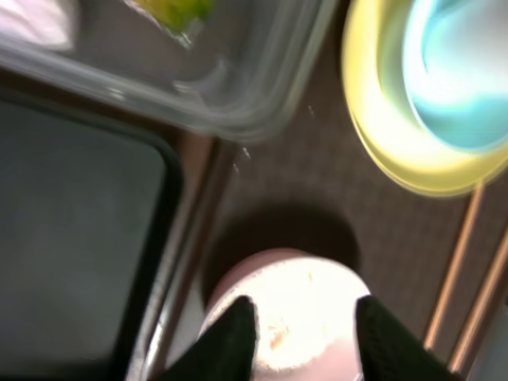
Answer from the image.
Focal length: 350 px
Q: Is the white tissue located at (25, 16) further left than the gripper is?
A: yes
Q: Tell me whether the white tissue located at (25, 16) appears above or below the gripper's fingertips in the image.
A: The white tissue located at (25, 16) appears above the gripper's fingertips in the image.
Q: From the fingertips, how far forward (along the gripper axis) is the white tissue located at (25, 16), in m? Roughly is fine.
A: Something like 0.09 meters.
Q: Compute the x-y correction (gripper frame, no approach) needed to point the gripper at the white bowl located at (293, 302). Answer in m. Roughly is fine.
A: Move the gripper 0.01 meters left and 0.11 meters down.
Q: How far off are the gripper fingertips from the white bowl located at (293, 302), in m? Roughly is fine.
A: Distance is 0.17 meters.
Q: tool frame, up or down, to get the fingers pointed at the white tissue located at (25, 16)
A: The gripper should go up.
